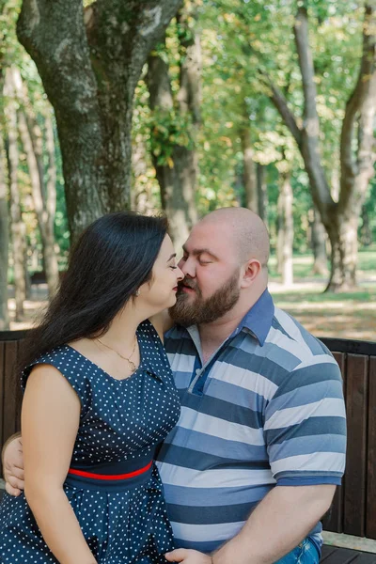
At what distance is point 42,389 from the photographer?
7.48ft

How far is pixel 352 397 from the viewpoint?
329 centimetres

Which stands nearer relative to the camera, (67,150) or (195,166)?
(67,150)

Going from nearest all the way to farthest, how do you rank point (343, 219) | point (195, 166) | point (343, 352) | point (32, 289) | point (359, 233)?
point (343, 352), point (195, 166), point (343, 219), point (32, 289), point (359, 233)

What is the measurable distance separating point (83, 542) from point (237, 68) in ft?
55.2

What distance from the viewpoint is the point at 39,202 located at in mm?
18188

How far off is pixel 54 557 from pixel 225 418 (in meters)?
0.69

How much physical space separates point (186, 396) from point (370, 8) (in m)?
14.7

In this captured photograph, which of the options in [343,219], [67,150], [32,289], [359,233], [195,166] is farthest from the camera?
[359,233]

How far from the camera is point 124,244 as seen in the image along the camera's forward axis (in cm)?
248

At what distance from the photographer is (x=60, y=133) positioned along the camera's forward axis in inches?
217

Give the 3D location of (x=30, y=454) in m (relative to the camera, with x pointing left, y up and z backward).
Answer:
(0.44, -0.48, -2.29)

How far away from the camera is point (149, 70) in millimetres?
11992

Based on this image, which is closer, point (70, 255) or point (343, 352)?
point (70, 255)

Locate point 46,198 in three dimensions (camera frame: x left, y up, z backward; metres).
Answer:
(3.94, 2.32, -22.88)

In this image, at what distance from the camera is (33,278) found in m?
32.6

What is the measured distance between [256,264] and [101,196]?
9.87ft

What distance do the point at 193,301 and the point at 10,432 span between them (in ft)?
5.22

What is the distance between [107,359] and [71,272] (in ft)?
0.95

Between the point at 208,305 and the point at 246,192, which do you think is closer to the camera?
the point at 208,305

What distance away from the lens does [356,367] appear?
328 centimetres

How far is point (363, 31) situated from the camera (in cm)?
1667

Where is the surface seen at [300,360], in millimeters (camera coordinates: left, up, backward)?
(-354, -247, -2586)
